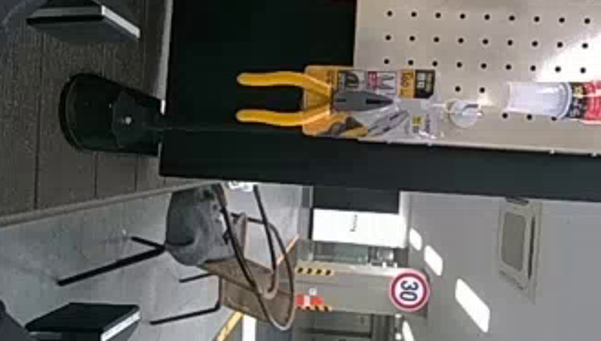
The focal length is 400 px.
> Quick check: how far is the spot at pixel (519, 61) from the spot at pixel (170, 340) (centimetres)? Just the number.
268.4
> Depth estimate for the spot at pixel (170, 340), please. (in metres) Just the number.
2.580
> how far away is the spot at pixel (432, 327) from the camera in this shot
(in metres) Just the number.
4.974
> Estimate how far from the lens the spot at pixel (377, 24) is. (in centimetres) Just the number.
47.5
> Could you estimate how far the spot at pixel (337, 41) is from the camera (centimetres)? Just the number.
51.2
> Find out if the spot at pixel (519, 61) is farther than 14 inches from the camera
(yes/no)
Yes
